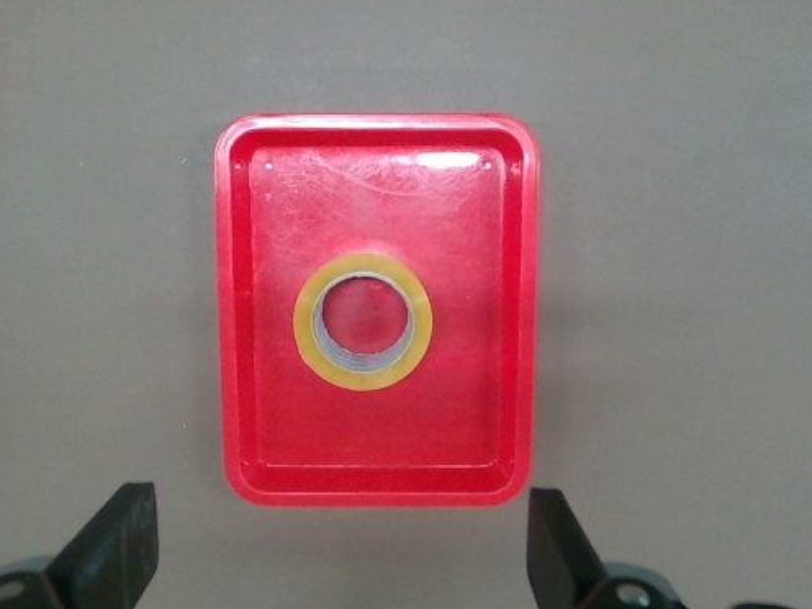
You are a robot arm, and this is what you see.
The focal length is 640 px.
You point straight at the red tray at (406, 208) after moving 2.8 cm right and 7.0 cm up.
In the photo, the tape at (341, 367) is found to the left of the gripper.
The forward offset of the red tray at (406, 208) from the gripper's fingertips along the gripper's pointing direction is 39.4 cm.
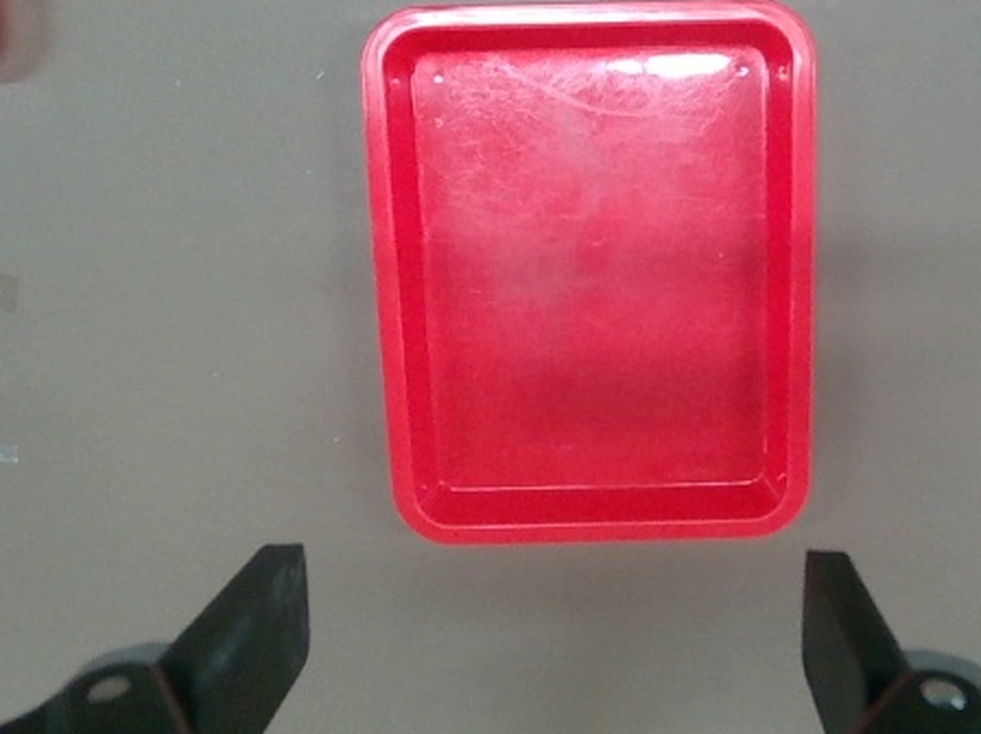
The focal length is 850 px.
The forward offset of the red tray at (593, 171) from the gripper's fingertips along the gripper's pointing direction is 37.6 cm.
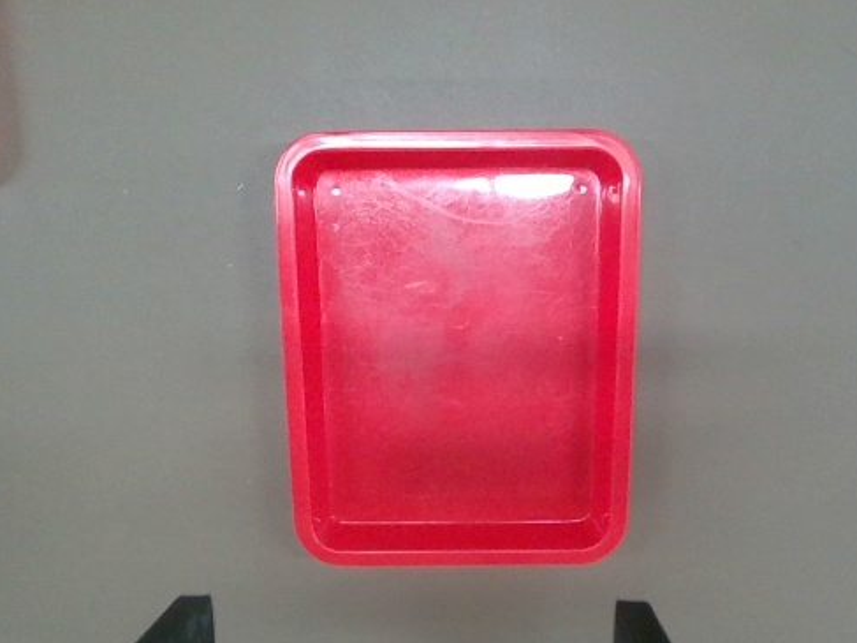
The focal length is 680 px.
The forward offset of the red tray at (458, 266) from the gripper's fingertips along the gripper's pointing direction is 37.8 cm.
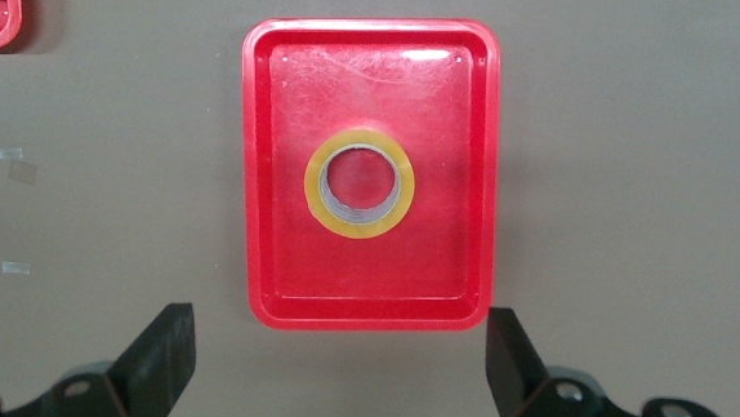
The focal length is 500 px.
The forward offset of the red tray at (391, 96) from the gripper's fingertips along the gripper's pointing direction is 38.9 cm.
